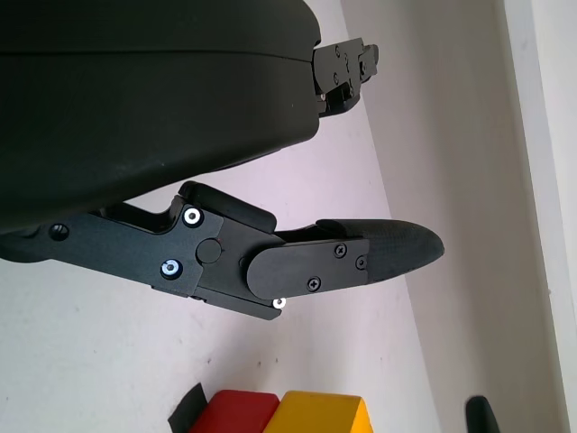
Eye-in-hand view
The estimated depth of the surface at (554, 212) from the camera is 45.5 cm.
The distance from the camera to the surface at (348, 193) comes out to 43.8 cm.
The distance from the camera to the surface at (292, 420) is 18.3 cm.
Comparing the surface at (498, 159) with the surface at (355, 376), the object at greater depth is the surface at (498, 159).
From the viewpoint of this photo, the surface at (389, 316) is 52.4 cm away.
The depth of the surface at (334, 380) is 35.3 cm.
